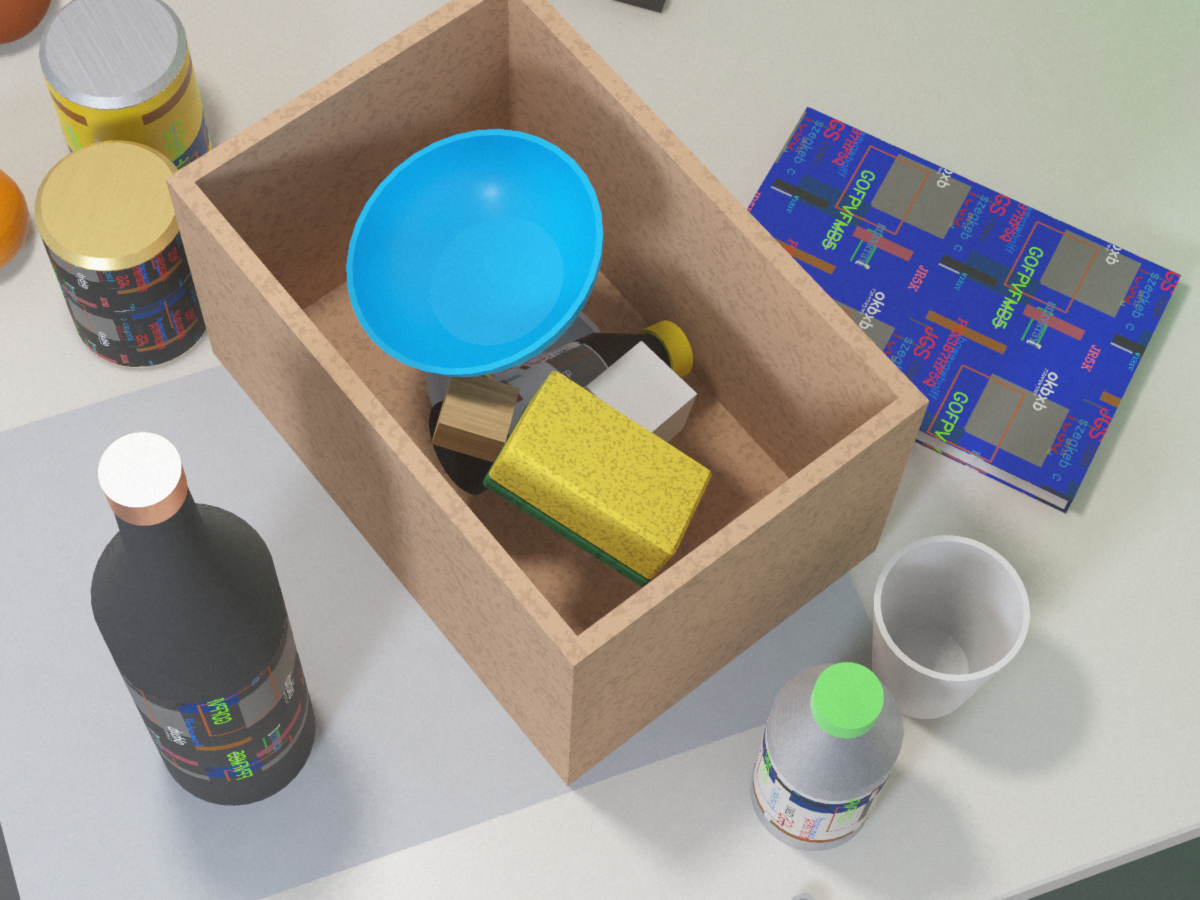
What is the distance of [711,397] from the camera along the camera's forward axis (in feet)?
3.840

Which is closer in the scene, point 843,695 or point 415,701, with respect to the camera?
point 843,695

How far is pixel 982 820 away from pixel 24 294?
566 millimetres

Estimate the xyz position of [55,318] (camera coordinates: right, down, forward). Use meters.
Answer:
(-0.288, -0.070, 1.184)

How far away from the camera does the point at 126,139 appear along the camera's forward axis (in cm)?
114.1

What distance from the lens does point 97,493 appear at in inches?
44.90

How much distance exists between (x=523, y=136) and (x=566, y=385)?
121 mm

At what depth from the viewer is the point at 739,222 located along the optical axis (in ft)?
3.353

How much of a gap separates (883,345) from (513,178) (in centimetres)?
23.3

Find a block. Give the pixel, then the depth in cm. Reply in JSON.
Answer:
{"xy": [475, 416], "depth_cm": 102.4}

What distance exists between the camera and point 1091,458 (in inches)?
45.22

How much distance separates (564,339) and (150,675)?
33.9 centimetres

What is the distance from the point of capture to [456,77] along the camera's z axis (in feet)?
3.639

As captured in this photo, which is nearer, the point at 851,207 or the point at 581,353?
the point at 581,353

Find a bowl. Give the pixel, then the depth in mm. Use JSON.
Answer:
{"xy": [475, 253], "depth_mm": 1065}

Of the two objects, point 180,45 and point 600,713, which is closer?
point 600,713

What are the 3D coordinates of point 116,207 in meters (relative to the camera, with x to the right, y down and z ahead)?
(-0.235, -0.118, 1.086)

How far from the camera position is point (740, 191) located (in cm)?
123.0

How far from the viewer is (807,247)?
1.198 m
